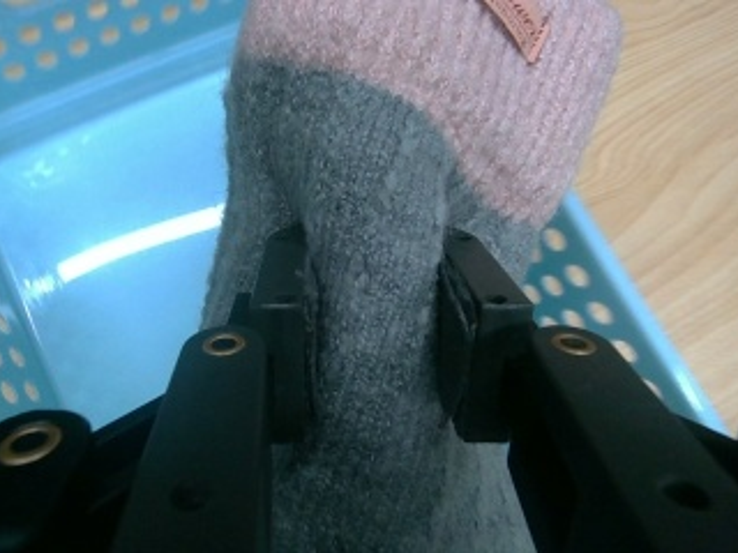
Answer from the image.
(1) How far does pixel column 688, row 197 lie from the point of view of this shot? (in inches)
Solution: ~11.1 inches
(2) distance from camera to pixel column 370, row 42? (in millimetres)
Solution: ~88 millimetres
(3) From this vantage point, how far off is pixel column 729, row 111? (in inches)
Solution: ~11.9 inches
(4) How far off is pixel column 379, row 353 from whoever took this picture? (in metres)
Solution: ~0.085 metres
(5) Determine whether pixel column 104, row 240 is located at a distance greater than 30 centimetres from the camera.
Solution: no
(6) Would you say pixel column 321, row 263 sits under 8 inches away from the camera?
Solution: yes
